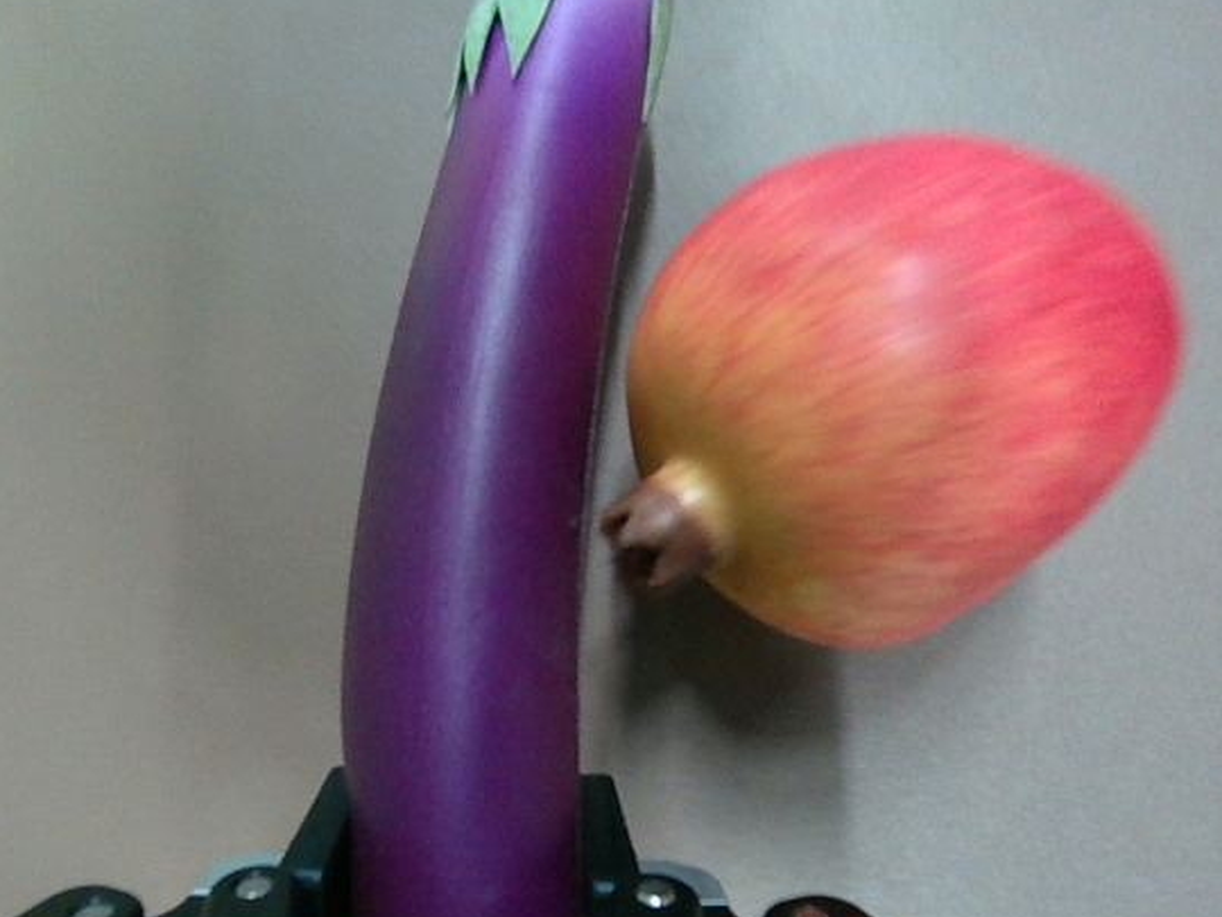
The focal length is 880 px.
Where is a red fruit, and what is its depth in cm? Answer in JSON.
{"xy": [908, 390], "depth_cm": 10.4}
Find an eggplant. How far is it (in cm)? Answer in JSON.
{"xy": [476, 537], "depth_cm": 11.6}
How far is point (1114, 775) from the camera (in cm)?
15.7
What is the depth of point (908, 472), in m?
0.106
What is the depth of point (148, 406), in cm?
21.2
